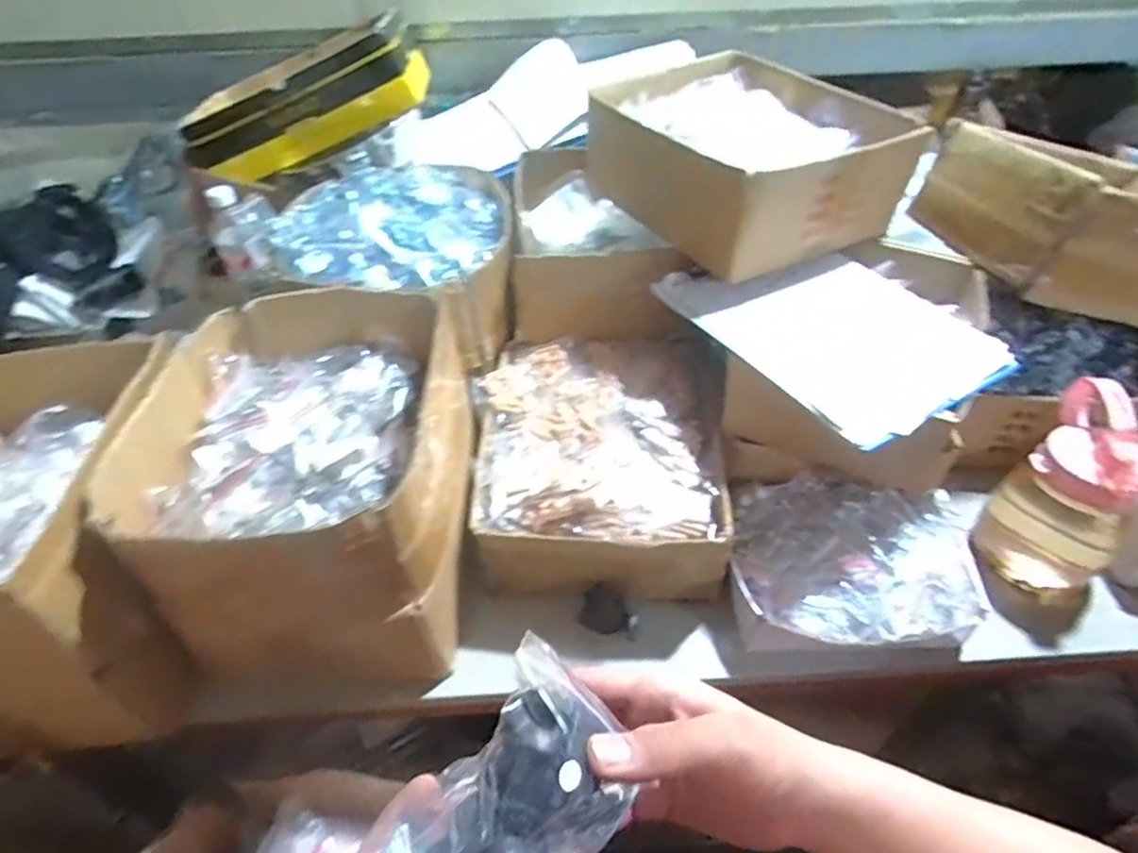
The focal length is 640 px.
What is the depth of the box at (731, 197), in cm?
79.3
